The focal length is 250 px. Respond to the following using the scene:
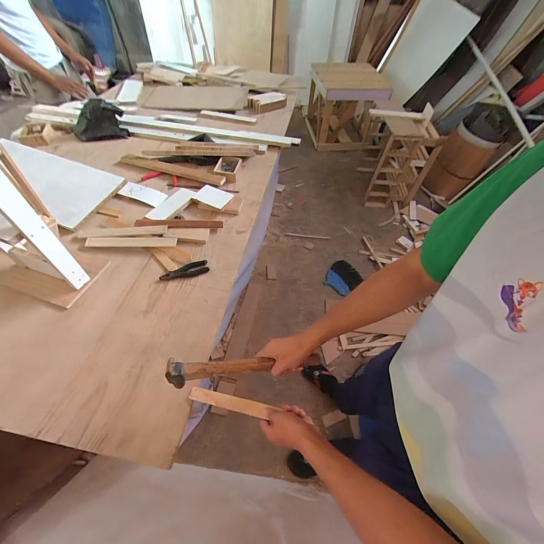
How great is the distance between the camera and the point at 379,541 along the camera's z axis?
29.4 cm

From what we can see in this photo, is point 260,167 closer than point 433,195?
Yes

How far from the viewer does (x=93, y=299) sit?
71.3 centimetres

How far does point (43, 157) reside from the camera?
1002 millimetres

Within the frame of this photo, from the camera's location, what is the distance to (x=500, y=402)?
22.4 cm

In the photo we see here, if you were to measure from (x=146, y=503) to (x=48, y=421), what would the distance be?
0.61 meters

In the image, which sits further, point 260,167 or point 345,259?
point 345,259

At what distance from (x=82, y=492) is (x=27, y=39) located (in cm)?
223.9

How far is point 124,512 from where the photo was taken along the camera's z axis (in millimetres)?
840

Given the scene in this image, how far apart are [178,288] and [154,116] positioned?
3.815ft

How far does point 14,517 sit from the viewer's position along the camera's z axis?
31.64 inches

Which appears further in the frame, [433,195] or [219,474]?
[433,195]

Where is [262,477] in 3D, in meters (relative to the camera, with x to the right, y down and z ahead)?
(-0.043, 0.887, 1.073)

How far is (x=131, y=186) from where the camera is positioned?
0.98 m

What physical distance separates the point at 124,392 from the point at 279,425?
1.253 ft

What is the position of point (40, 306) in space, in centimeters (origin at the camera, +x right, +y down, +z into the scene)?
(-64.4, 9.7, 69.0)

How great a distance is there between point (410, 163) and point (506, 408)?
2257mm

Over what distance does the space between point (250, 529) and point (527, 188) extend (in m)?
1.21

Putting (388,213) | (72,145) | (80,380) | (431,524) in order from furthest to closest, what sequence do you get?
(388,213)
(72,145)
(80,380)
(431,524)

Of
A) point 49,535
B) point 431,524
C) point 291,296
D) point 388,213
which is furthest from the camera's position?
point 388,213

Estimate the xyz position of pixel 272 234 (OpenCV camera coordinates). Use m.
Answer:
(0.005, -0.288, 1.903)

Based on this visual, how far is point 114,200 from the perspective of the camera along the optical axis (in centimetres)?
95.9

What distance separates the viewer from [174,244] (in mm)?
819
